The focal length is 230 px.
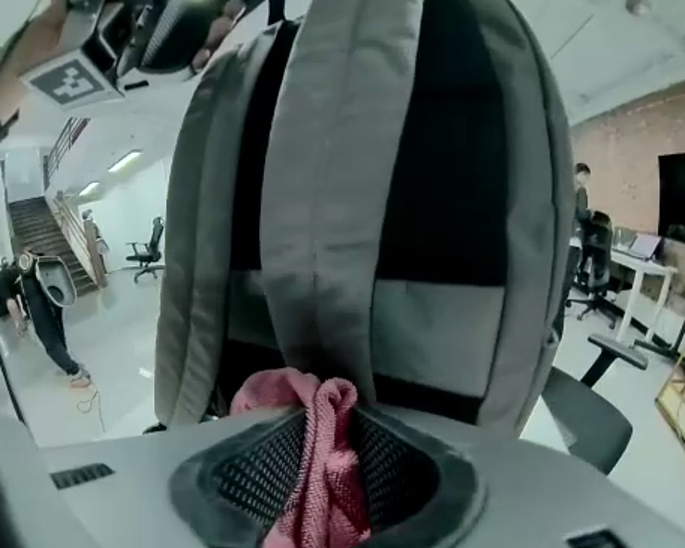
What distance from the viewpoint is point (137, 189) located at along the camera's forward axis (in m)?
3.649

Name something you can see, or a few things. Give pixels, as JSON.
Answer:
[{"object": "cloth", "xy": [282, 396]}]

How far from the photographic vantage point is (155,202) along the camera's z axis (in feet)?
11.893

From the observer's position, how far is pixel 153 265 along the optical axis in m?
3.716

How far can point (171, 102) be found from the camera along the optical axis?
227.1 centimetres

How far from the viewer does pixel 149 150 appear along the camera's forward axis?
130.48 inches
